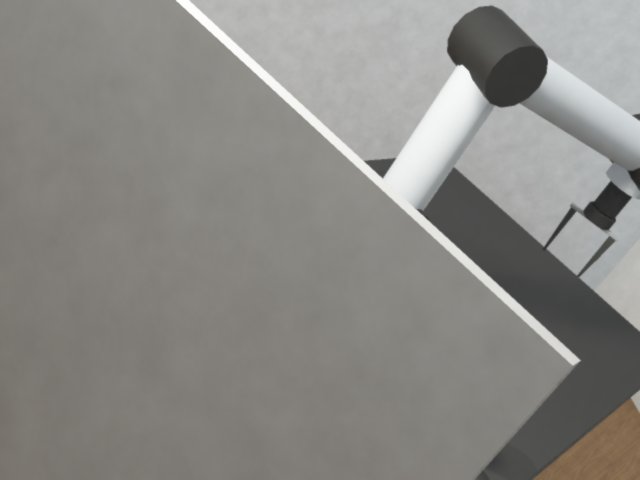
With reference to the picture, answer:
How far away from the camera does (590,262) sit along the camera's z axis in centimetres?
208.9

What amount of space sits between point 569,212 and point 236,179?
1.21 m

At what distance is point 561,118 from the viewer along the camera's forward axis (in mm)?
1784

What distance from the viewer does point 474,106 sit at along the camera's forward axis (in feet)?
5.51

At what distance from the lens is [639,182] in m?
1.97

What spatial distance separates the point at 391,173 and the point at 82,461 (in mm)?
809

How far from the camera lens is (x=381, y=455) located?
3.099 ft

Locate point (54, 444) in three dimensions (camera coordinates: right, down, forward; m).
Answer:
(-0.275, 0.212, 1.141)

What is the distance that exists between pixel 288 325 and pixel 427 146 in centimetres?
79.7

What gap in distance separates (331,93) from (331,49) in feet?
0.62

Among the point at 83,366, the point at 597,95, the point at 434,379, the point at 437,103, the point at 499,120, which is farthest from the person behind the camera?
the point at 499,120

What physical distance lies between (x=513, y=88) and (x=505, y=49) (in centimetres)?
7.2

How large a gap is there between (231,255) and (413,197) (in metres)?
0.79

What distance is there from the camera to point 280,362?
988mm

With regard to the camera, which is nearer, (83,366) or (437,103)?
(83,366)

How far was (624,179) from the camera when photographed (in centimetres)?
199.7

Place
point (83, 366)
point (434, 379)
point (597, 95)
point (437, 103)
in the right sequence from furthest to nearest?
point (597, 95) → point (437, 103) → point (83, 366) → point (434, 379)

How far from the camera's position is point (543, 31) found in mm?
4423

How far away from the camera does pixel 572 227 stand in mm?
4982

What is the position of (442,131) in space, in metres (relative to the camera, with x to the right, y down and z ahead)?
(0.189, -0.167, 1.703)

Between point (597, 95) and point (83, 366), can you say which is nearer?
point (83, 366)

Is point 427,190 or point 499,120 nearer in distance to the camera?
point 427,190

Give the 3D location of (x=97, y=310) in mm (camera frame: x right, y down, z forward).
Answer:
(-220, 70, 1093)
